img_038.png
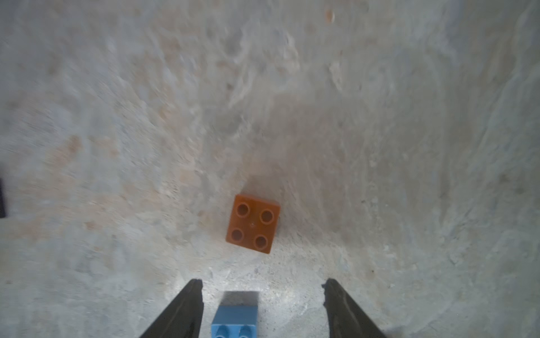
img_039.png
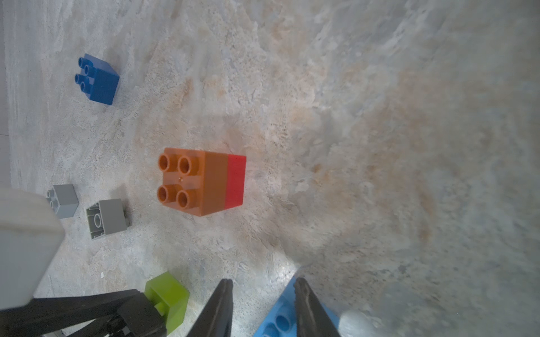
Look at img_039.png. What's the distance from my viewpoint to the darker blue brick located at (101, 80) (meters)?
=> approximately 0.193 m
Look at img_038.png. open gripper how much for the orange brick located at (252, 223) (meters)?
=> approximately 0.033 m
